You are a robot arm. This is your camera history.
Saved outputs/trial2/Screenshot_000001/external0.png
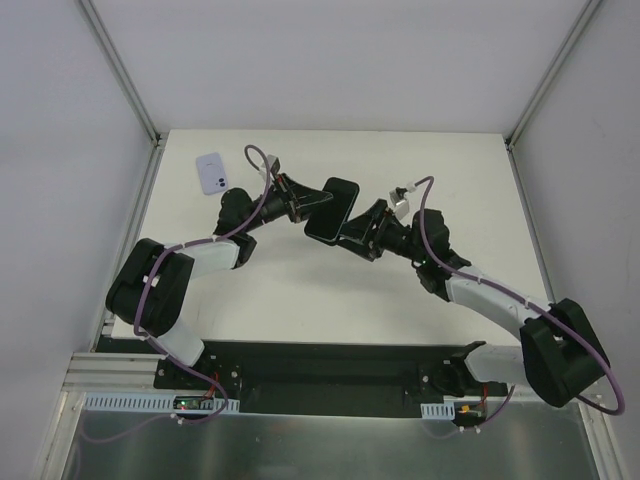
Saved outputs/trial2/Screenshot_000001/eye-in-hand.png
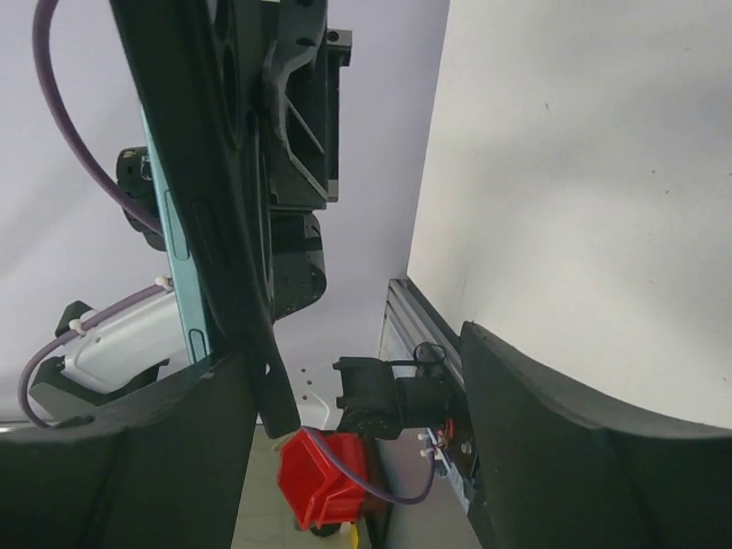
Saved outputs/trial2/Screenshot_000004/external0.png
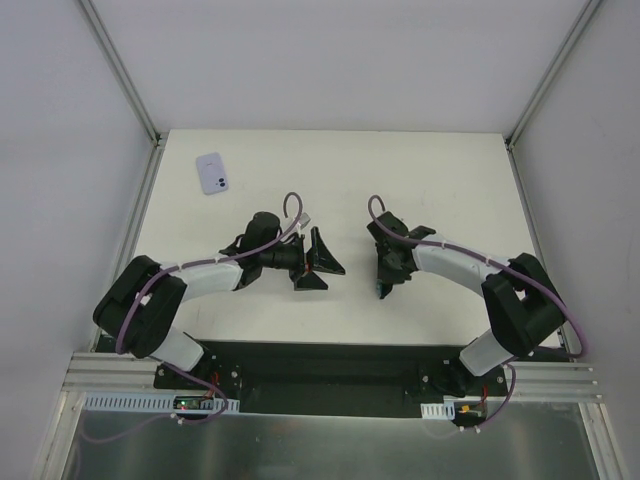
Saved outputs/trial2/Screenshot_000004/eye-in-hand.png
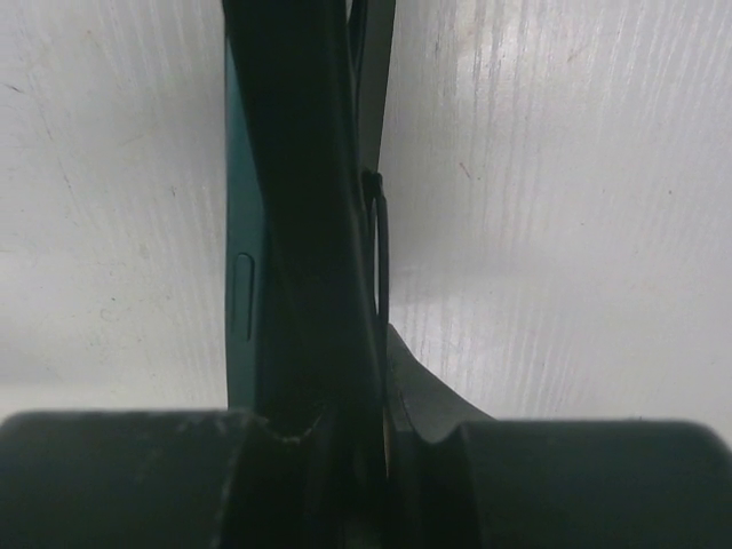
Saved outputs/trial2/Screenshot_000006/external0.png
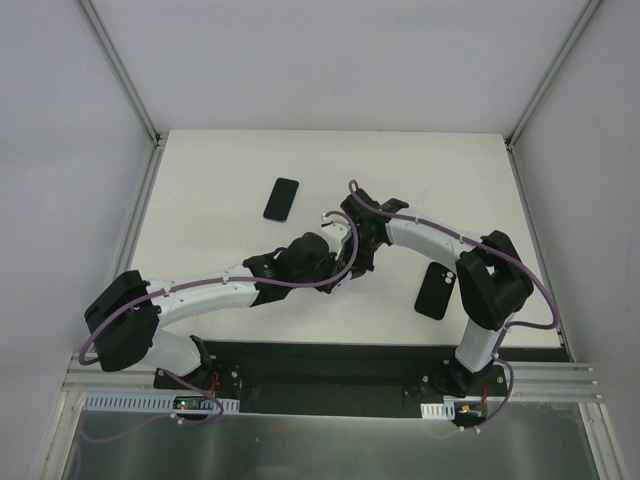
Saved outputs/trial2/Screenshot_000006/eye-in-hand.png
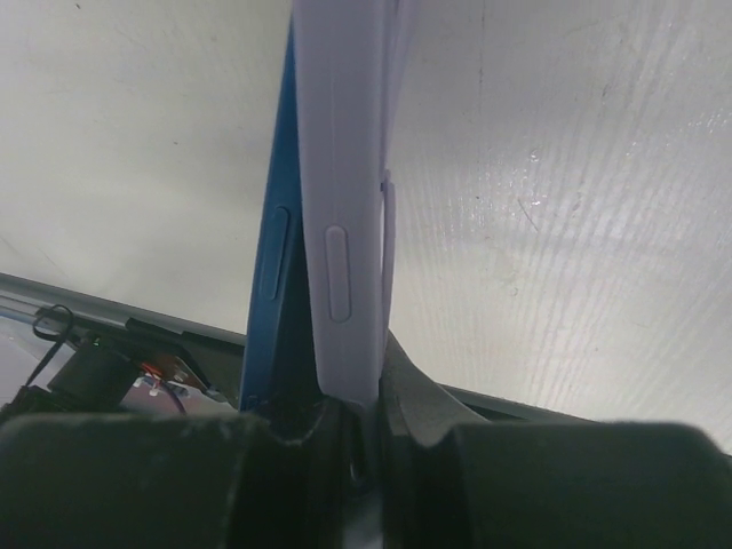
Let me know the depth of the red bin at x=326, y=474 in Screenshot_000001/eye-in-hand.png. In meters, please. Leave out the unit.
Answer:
0.812
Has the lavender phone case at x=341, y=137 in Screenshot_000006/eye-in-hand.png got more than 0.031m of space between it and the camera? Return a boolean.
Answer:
true
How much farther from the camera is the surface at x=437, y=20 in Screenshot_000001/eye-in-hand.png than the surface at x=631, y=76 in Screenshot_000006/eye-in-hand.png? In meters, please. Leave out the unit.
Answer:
0.564
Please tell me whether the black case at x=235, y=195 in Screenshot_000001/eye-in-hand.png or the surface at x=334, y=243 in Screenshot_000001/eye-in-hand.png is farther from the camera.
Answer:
surface at x=334, y=243 in Screenshot_000001/eye-in-hand.png
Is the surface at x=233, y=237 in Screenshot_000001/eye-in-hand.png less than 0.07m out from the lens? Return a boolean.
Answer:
false
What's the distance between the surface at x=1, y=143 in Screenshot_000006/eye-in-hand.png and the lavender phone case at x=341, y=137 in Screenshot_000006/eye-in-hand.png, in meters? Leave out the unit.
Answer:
0.274
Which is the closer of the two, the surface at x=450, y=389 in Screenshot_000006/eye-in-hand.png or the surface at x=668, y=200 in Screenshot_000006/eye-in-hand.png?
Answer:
surface at x=668, y=200 in Screenshot_000006/eye-in-hand.png
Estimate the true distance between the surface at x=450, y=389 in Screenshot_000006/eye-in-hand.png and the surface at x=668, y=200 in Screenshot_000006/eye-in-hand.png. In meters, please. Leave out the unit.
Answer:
0.175
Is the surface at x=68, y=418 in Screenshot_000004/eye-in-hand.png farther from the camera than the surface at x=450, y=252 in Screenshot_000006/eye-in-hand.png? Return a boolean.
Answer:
false
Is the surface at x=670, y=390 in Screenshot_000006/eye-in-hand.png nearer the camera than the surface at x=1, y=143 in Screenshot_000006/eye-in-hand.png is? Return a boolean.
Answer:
true
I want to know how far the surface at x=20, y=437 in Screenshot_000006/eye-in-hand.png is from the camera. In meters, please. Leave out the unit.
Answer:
0.033
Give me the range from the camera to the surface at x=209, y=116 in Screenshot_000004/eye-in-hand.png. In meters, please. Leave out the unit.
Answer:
0.113
